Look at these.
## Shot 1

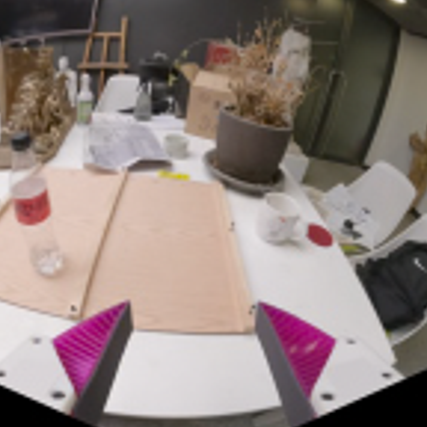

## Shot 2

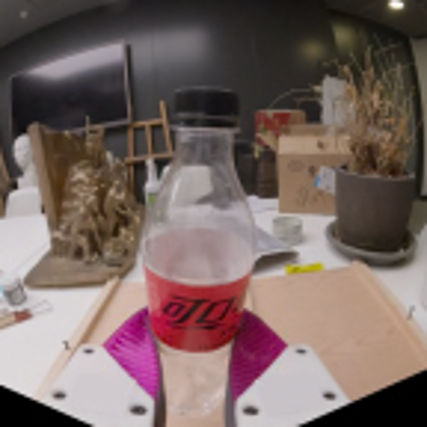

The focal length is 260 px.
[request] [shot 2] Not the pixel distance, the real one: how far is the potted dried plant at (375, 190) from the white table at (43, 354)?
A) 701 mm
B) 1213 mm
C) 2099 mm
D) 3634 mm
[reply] A
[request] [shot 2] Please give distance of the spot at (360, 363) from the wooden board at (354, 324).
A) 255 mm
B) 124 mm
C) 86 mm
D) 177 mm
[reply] C
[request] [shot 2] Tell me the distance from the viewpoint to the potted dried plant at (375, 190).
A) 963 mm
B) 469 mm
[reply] B
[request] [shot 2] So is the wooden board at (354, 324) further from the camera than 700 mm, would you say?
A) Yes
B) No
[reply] B
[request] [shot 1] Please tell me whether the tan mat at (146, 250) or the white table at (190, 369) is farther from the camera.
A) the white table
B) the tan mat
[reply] B
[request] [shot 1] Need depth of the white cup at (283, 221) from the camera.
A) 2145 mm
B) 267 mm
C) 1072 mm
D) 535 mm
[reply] D
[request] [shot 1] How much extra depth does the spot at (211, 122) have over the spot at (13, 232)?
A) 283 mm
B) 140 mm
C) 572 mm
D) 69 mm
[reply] C
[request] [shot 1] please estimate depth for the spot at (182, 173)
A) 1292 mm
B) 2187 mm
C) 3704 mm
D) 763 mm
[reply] D
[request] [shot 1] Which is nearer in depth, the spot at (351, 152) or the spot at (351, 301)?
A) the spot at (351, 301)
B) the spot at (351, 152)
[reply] A
